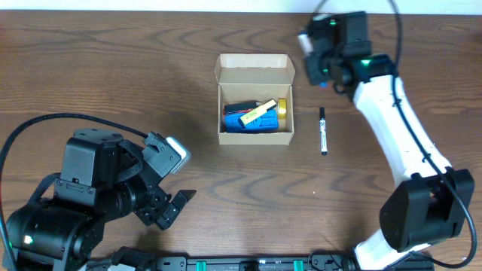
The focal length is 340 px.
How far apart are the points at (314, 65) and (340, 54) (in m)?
0.080
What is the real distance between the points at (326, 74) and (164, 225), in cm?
42.7
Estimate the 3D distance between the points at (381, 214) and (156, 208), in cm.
33.5
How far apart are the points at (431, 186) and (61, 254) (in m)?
0.462
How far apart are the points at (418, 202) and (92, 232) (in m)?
0.391
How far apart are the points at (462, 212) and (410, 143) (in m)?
0.111
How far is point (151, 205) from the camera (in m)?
0.510
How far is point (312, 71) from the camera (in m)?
0.726
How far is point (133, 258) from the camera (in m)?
0.682
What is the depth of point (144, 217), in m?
0.518
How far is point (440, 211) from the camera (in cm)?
47.5
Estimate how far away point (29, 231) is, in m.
0.350
